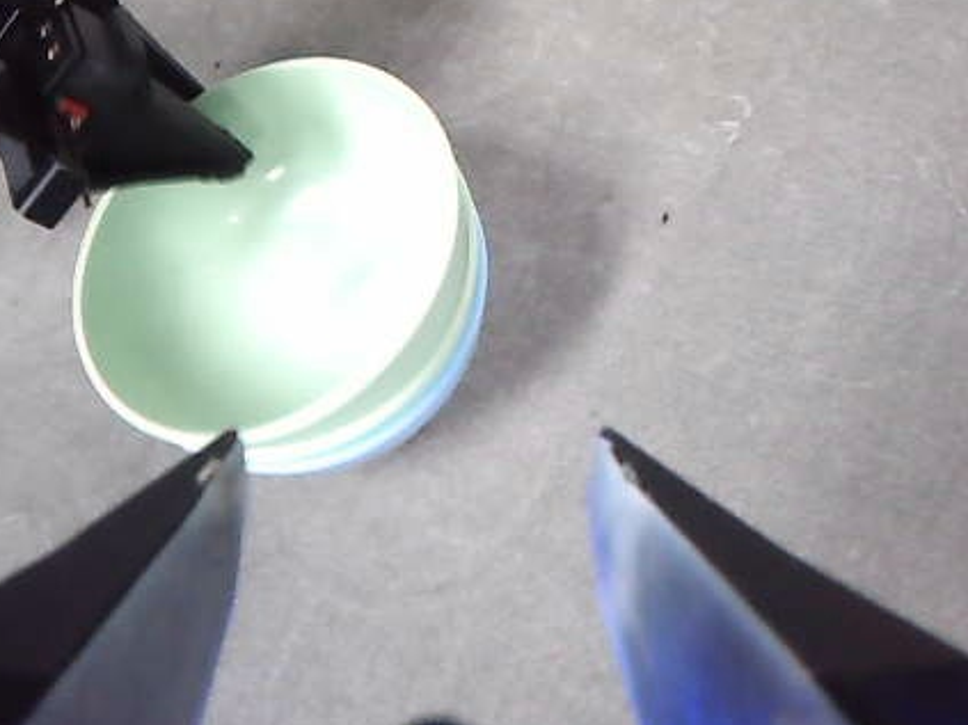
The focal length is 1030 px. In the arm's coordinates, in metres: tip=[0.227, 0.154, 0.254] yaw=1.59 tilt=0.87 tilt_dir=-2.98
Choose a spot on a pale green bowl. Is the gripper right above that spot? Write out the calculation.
Pale green bowl: pixel (278, 305)
Spot straight below the gripper: (530, 674)
Offset right in the picture: about -0.084 m
Offset up in the picture: about 0.120 m
Picture right, in the arm's axes = (cos(yaw), sin(yaw)) = (cos(1.59), sin(1.59)) = (-0.019, 1.000)
Picture up, in the arm's axes = (-sin(yaw), cos(yaw)) = (-1.000, -0.019)
Move = offset right * picture right + offset up * picture up = -0.084 * (-0.019, 1.000) + 0.120 * (-1.000, -0.019) = (-0.118, -0.086) m
Target = tip + move = (0.227, 0.154) + (-0.118, -0.086) = (0.109, 0.068) m
Length of the move = sqrt((-0.118)^2 + (-0.086)^2) = 0.146 m
Lined up (within 0.02 m)? 0.146 >= 0.02, so no
